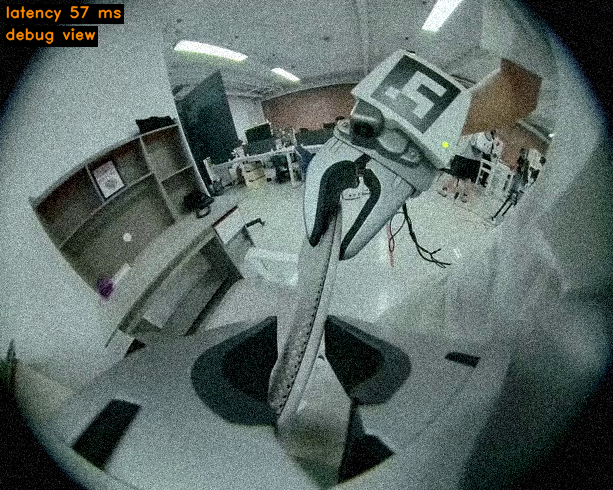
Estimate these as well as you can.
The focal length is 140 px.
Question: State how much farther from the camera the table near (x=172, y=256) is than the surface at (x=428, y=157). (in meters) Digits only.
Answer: 0.39

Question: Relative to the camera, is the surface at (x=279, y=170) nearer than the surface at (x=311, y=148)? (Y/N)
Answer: N

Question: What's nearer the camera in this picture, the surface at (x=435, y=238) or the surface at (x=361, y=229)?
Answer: surface at (x=361, y=229)

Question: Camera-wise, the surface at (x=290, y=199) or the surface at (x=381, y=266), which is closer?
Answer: surface at (x=381, y=266)

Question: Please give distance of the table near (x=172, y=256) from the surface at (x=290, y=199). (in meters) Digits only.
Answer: 2.16

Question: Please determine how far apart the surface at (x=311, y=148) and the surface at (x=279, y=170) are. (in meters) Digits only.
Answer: 1.31

